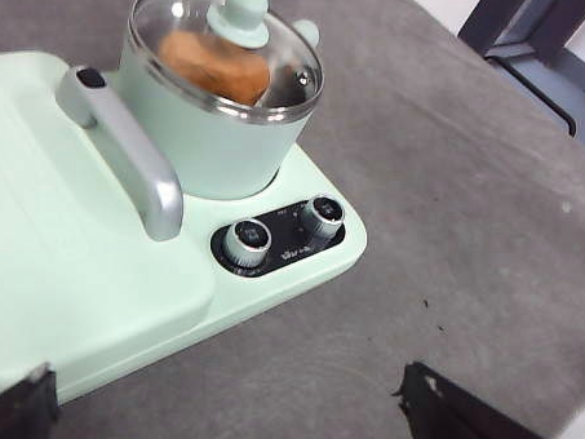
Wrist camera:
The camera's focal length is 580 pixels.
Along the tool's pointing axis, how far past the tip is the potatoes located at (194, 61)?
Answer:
approximately 358 mm
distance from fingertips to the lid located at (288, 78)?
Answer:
approximately 382 mm
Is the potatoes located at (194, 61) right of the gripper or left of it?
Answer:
left
